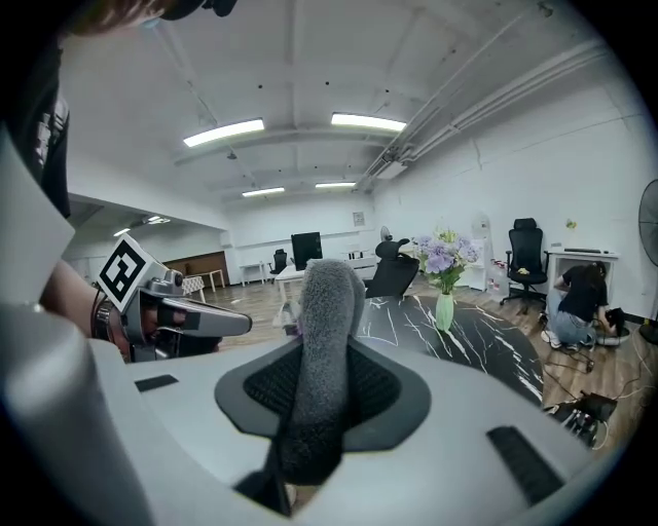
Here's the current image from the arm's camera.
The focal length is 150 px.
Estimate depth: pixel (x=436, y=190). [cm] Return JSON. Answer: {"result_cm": 287.9}
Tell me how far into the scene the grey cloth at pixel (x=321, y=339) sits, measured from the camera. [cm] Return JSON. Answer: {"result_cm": 7.3}
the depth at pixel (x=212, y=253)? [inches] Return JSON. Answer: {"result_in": 194.6}
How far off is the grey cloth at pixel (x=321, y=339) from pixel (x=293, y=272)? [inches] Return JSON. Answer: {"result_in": 76.9}
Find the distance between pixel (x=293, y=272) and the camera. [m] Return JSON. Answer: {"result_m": 1.967}
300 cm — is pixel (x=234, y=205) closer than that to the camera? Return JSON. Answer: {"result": false}
